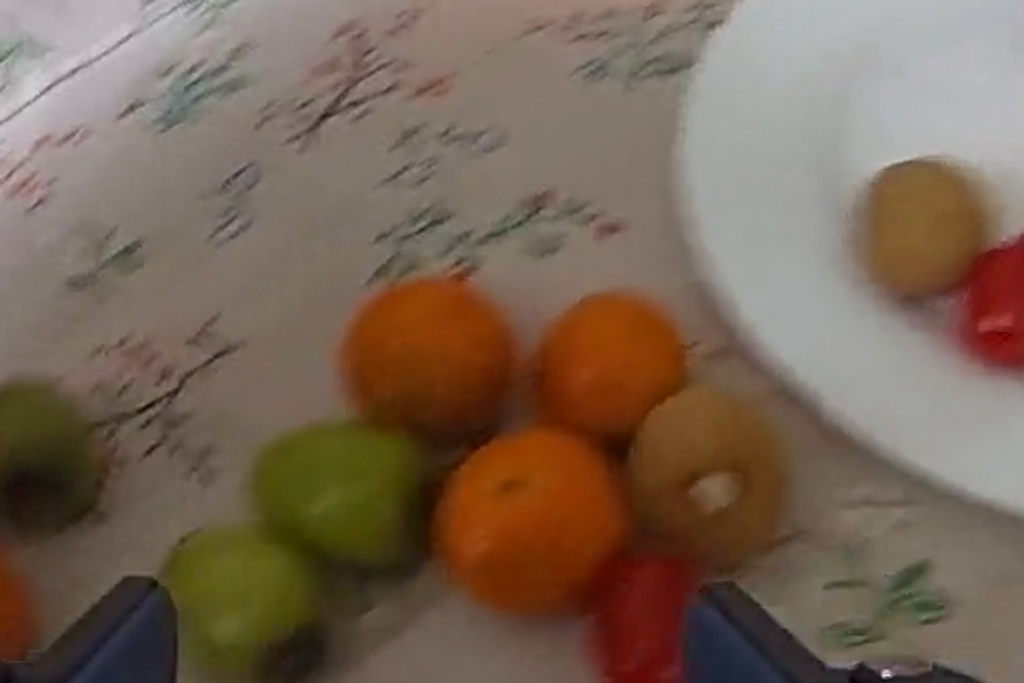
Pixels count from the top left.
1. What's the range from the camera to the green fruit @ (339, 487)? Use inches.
About 8.7 inches.
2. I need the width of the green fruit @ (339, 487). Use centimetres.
About 3.3 centimetres.
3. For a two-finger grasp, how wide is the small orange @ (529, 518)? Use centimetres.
About 3.0 centimetres.
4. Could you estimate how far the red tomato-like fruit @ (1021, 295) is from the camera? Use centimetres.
About 21.1 centimetres.
